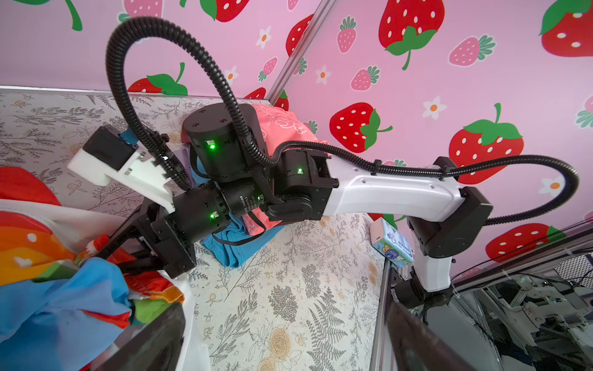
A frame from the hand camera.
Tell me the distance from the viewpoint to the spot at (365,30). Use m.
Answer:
0.658 metres.
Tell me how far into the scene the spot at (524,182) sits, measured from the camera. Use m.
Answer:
0.597 metres.
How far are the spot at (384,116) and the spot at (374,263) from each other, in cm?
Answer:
45.7 centimetres.
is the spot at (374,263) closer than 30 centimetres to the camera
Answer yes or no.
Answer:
No.
